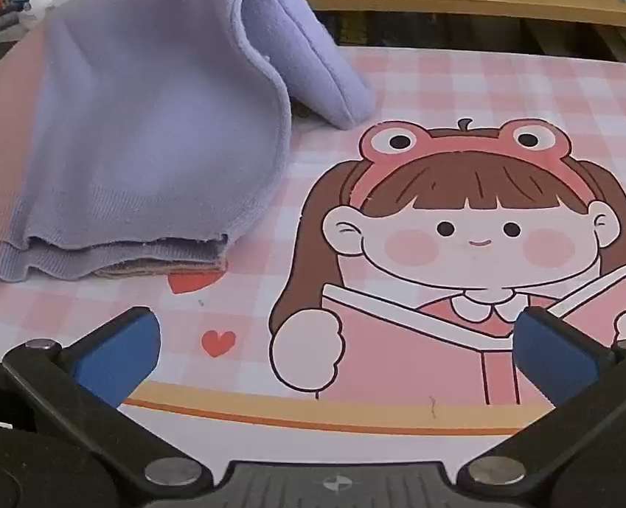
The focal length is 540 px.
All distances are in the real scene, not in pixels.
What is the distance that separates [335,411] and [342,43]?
44.9 cm

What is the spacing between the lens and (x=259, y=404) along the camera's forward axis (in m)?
0.23

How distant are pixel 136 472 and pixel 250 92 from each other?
0.30 meters

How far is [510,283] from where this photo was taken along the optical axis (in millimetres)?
263

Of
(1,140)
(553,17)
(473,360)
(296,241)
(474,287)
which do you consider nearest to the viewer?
(473,360)

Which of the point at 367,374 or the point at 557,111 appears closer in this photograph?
the point at 367,374

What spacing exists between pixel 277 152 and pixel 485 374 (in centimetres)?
18.7

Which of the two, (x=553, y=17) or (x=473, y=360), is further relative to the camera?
(x=553, y=17)

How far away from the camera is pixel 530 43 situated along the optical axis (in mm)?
588

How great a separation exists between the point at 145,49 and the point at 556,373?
322 millimetres

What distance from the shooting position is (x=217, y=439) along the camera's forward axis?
8.72 inches

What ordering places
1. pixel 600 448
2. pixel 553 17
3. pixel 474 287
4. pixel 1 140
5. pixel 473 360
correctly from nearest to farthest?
1. pixel 600 448
2. pixel 473 360
3. pixel 474 287
4. pixel 1 140
5. pixel 553 17

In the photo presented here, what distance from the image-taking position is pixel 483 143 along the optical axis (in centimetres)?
34.0

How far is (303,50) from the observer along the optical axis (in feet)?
1.06

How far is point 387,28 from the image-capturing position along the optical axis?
1.951ft

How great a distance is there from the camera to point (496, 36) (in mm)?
590

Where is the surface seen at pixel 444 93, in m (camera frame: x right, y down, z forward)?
(0.097, -0.117, 0.385)

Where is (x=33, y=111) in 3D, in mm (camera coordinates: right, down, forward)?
(-204, -97, 352)

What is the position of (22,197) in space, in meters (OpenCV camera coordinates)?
(-0.189, -0.032, 0.321)

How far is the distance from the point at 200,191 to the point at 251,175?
32 mm

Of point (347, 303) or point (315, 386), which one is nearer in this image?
point (315, 386)

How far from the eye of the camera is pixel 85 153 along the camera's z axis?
326mm

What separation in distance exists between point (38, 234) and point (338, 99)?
207mm
